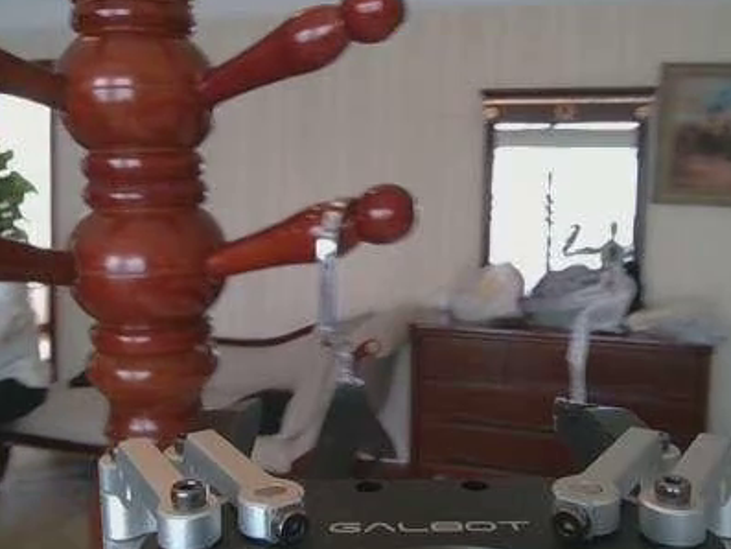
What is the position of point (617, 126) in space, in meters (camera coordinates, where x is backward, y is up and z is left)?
(-3.140, 0.648, -1.102)

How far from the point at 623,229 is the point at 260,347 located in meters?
1.831

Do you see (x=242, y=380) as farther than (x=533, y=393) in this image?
Yes

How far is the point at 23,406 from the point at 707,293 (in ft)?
10.157

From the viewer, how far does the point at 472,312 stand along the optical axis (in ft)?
10.075

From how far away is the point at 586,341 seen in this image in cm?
282.0

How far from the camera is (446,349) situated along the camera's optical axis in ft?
9.839

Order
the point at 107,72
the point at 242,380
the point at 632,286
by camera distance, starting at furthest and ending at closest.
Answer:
the point at 242,380
the point at 632,286
the point at 107,72

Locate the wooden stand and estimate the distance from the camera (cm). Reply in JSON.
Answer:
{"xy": [142, 198], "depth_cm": 37.3}

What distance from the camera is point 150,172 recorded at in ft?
1.215

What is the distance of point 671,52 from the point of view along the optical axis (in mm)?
3108

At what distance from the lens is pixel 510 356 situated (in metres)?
2.931

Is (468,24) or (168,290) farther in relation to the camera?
(468,24)

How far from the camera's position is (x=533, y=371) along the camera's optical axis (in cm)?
291.2

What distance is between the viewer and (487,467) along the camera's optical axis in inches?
117.34

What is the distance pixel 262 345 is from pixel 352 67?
1.453 meters

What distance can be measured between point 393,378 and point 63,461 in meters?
1.740

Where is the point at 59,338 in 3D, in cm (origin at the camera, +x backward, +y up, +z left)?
(-410.1, -35.8, 172.4)
